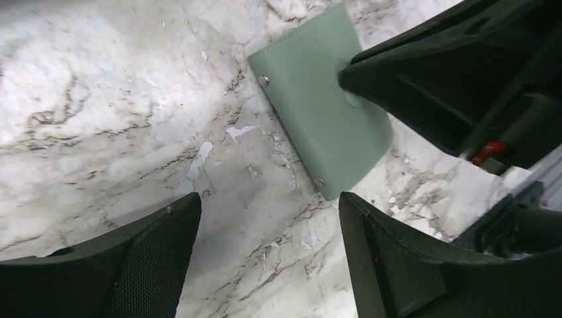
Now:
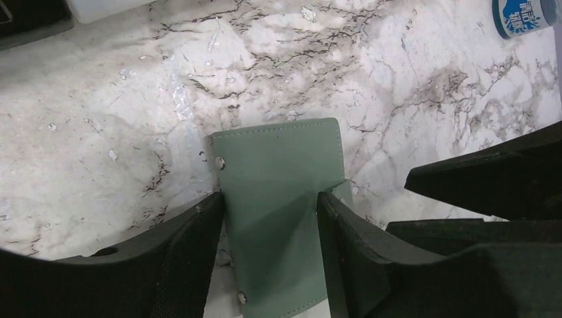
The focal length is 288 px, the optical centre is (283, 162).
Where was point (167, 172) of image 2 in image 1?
[243, 77]
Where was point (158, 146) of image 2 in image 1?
[237, 54]
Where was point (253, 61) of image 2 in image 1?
out of view
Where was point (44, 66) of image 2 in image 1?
out of view
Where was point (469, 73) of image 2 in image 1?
hidden
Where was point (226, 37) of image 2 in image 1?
out of view
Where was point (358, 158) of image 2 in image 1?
hidden
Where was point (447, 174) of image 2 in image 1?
moved
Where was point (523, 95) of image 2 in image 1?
hidden
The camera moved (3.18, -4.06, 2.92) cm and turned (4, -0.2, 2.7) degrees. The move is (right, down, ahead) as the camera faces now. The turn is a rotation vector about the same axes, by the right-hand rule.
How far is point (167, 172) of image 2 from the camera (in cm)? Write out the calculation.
Same point in image 1: (243, 77)
Lens distortion: small
Without the rotation = (243, 77) rotated by (-4, 0.2, -2.7) degrees = (241, 100)
Disparity in x = 241 - 167 = 74 px
Pixels from centre = 241 - 283 = -42 px
Depth = (focal length * move right - pixels from centre * move ahead) / disparity = (288 * 3.18 - (-42) * 2.92) / 74 = (915.84 - (-122.64)) / 74 = 1038.48 / 74 = 14.0 cm
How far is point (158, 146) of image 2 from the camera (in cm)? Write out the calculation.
Same point in image 1: (237, 54)
Lens distortion: small
Without the rotation = (237, 54) rotated by (-4, 0.2, -2.7) degrees = (235, 79)
Disparity in x = 235 - 158 = 77 px
Pixels from centre = 235 - 283 = -48 px
Depth = (focal length * move right - pixels from centre * move ahead) / disparity = (288 * 3.18 - (-48) * 2.92) / 77 = (915.84 - (-140.16)) / 77 = 1056 / 77 = 13.7 cm
